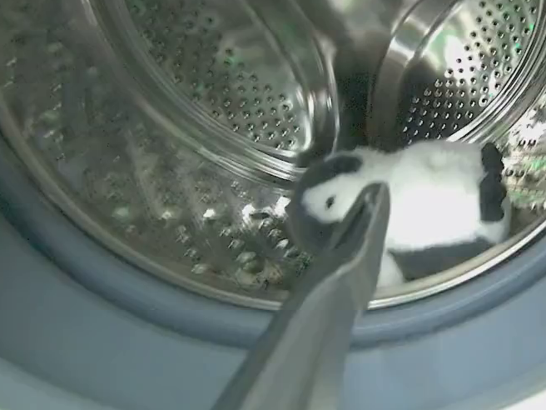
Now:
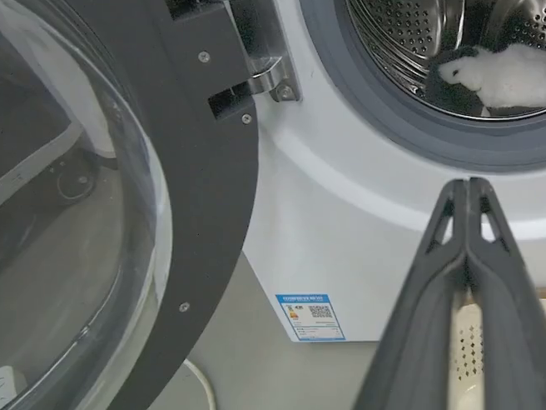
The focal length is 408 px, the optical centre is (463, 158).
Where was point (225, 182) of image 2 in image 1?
out of view
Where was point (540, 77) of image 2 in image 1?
[459, 195]
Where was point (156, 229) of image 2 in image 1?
out of view
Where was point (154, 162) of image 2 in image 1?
out of view
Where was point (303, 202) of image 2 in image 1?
out of view
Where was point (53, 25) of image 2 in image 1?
out of view
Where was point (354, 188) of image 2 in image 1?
out of view
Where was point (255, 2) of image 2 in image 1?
out of view
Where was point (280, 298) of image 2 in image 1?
out of view
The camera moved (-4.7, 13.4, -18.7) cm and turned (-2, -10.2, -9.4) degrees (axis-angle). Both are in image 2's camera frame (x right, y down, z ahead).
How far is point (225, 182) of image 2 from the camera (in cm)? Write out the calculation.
Same point in image 1: out of view, so can't triangulate
Depth ≈ 32.2 cm
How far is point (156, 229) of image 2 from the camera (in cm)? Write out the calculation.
Same point in image 1: out of view, so can't triangulate
Depth ≈ 23.7 cm
